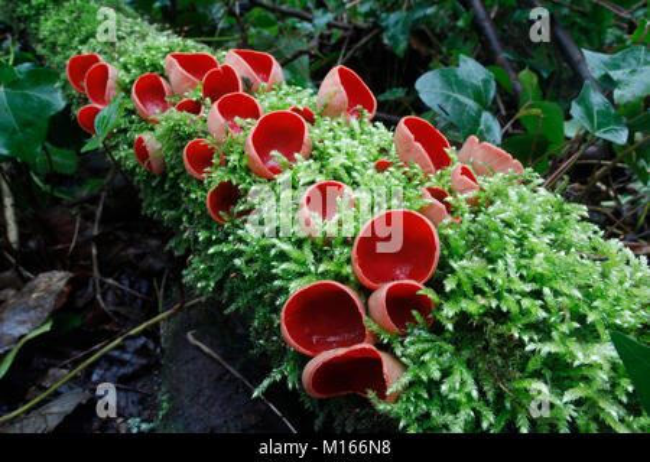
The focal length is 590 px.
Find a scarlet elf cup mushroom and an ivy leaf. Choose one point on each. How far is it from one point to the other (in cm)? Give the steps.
Scarlet elf cup mushroom: pixel (353, 373), depth ~ 24.0 cm
Ivy leaf: pixel (462, 98), depth ~ 34.8 cm
Gap across the image ~ 15.2 cm
Depth gap = 34.8 - 24.0 = 10.8 cm
Straight-line distance = sqrt(gap across the image**2 + depth gap**2) = sqrt(15.2**2 + 10.8**2) = 18.6 cm
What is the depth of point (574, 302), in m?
0.231
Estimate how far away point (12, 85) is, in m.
0.376
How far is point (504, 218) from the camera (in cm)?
25.0
